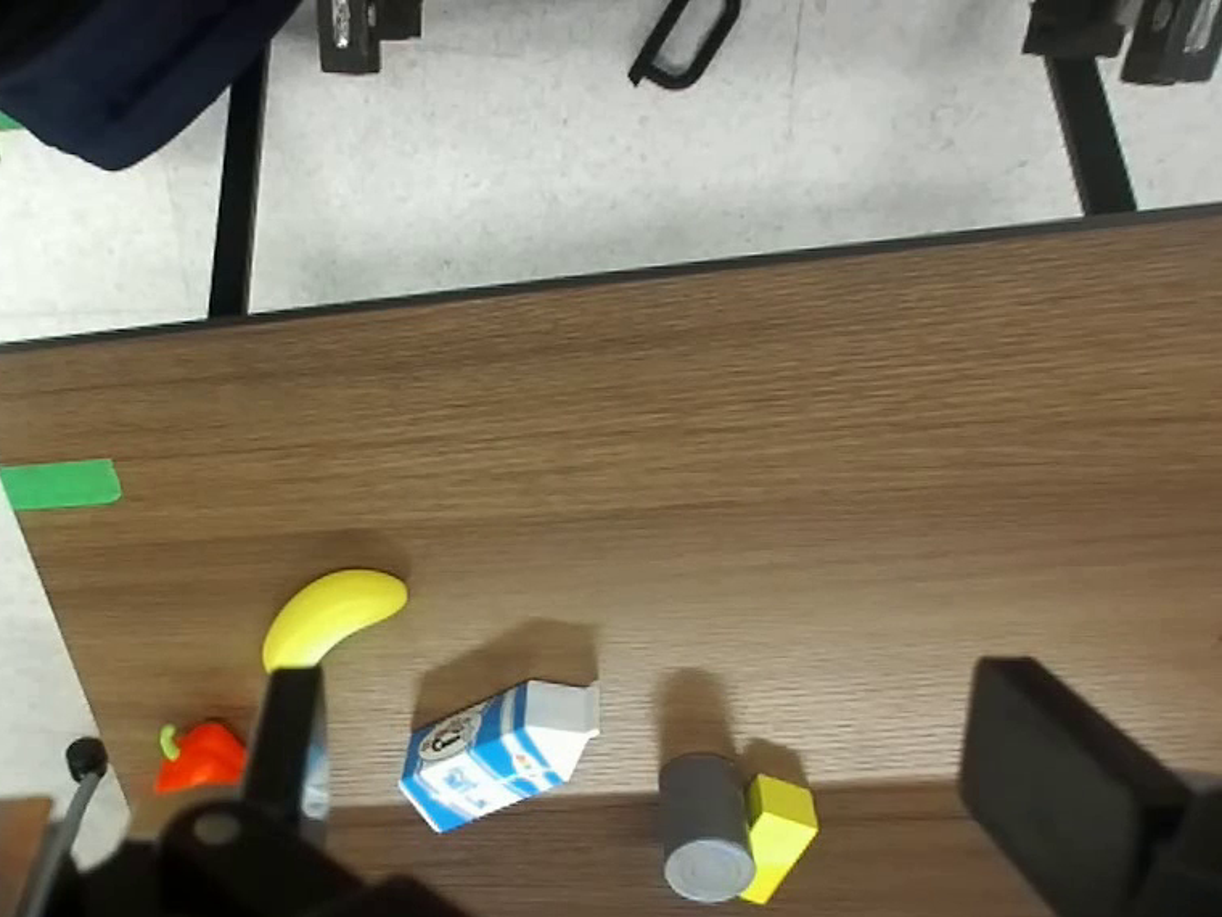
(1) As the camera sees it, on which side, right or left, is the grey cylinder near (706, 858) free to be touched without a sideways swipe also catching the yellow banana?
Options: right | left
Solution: right
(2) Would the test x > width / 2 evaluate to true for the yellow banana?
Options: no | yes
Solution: no
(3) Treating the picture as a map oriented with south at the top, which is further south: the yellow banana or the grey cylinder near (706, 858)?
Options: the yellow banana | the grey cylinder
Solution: the yellow banana
